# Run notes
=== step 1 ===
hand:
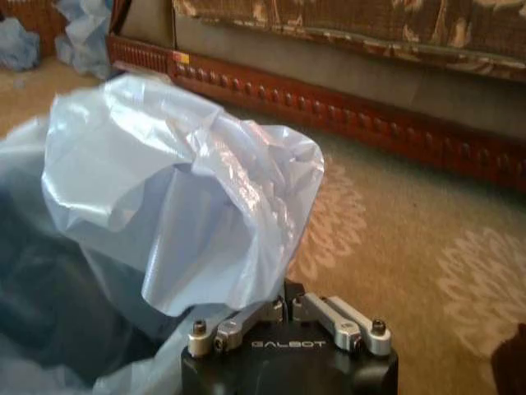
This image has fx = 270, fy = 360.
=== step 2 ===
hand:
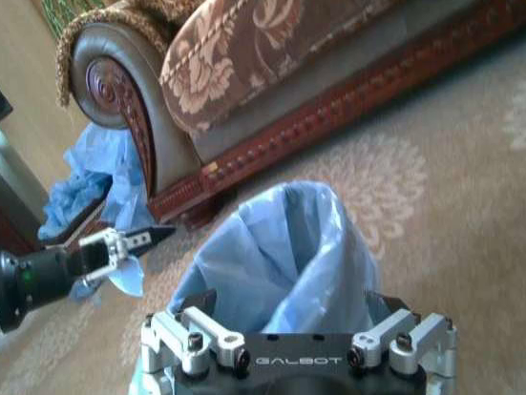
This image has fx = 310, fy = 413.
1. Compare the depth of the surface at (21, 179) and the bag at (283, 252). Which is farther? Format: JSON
{"answer": "surface at (21, 179)"}
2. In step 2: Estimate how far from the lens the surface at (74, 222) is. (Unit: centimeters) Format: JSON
{"answer_cm": 144.0}
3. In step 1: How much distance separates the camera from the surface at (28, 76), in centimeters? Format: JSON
{"answer_cm": 100.6}
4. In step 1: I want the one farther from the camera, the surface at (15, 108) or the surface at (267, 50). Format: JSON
{"answer": "surface at (15, 108)"}
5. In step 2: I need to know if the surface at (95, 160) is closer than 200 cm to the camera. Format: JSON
{"answer": true}
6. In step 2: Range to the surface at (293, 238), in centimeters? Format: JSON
{"answer_cm": 38.8}
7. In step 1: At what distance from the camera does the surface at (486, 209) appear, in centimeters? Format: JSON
{"answer_cm": 69.6}
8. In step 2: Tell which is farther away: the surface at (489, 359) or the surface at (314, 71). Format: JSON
{"answer": "surface at (314, 71)"}
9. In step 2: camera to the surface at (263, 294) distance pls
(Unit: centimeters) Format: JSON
{"answer_cm": 39.6}
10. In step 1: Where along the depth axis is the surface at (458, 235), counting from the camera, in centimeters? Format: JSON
{"answer_cm": 62.4}
